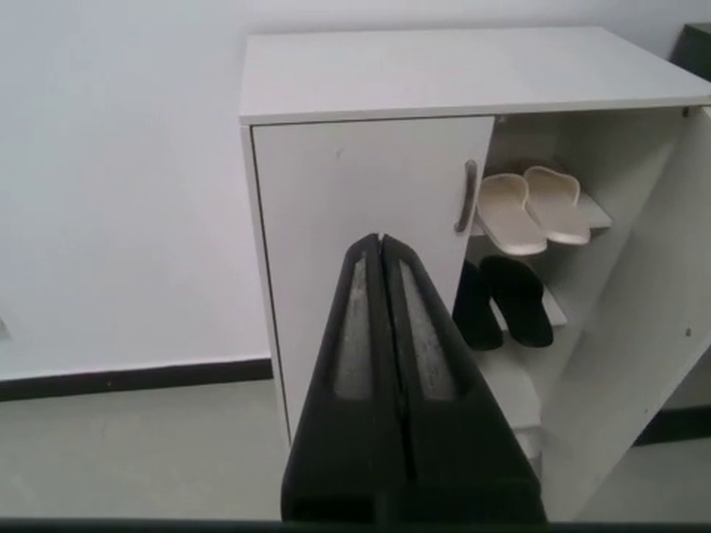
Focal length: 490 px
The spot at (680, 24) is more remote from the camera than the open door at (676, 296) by 15.4 cm.
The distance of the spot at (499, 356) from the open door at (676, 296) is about 47.3 cm.
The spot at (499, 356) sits 101.3 cm from the camera.
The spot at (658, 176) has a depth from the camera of 58.4 cm.
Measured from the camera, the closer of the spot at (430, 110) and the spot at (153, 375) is the spot at (430, 110).
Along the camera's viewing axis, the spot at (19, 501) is 90.6 cm out.
